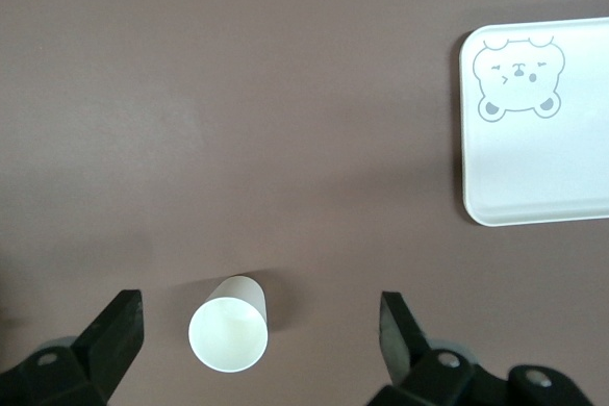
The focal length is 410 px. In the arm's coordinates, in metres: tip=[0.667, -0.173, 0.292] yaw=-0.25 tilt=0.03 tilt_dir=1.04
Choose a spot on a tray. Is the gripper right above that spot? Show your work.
Tray: at (538, 80)
Where the gripper would land: (276, 199)
Error right in the image ≈ 0.295 m
Error up in the image ≈ 0.128 m
Image right, in the arm's axes = (cos(yaw), sin(yaw)) = (cos(-0.25), sin(-0.25)) = (0.969, -0.247)
Image up, in the arm's axes = (-sin(yaw), cos(yaw)) = (0.247, 0.969)
Move = error right × image right + error up × image up = 0.295 × (0.969, -0.247) + 0.128 × (0.247, 0.969) = (0.317, 0.051) m
Goal = tip + move = (0.667, -0.173) + (0.317, 0.051) = (0.984, -0.122) m
Length of the move = √(0.317² + 0.051²) = 0.321 m
Lined up (within 0.02 m)? 0.321 ≥ 0.02, so no
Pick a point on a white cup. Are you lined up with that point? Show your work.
White cup: at (228, 325)
Where the gripper would land: (276, 199)
Error right in the image ≈ -0.058 m
Error up in the image ≈ -0.143 m
Image right, in the arm's axes = (cos(yaw), sin(yaw)) = (cos(-0.25), sin(-0.25)) = (0.969, -0.247)
Image up, in the arm's axes = (-sin(yaw), cos(yaw)) = (0.247, 0.969)
Move = error right × image right + error up × image up = -0.058 × (0.969, -0.247) + (-0.143) × (0.247, 0.969) = (-0.092, -0.124) m
Goal = tip + move = (0.667, -0.173) + (-0.092, -0.124) = (0.575, -0.297) m
Length of the move = √((-0.092)² + (-0.124)²) = 0.154 m
Lined up (within 0.02 m)? 0.154 ≥ 0.02, so no
